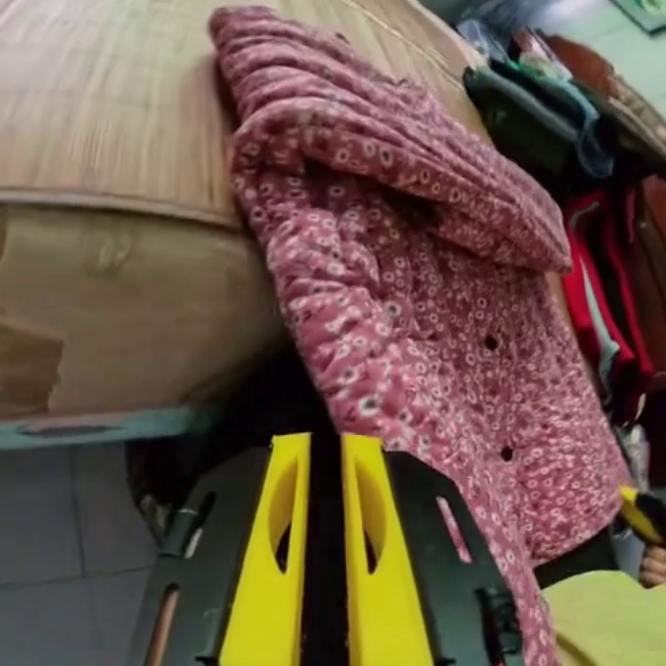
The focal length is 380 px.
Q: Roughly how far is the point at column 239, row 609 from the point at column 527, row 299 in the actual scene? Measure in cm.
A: 55.3 cm.
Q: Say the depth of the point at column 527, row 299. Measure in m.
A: 0.516 m.
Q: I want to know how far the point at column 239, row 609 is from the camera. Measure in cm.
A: 5.9 cm.
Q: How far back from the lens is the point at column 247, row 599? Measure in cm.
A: 6.1 cm.
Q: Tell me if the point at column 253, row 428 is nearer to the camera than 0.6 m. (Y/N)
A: Y.
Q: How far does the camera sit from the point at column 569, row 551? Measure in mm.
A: 371 mm.
